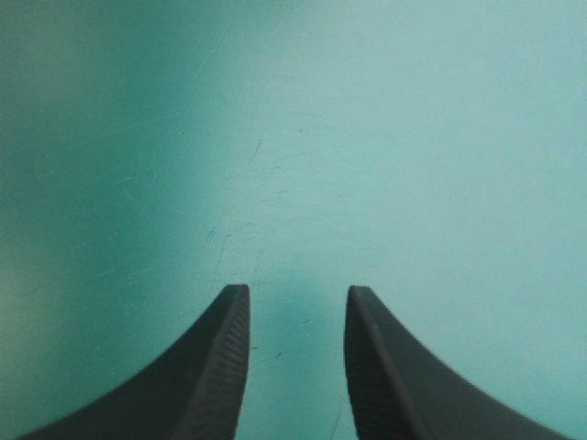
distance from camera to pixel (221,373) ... 0.084 m
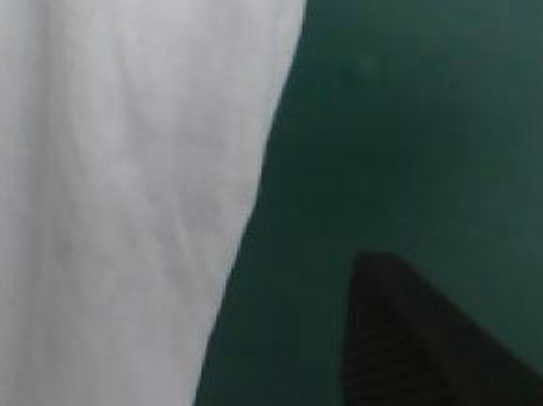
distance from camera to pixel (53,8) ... 0.160 m
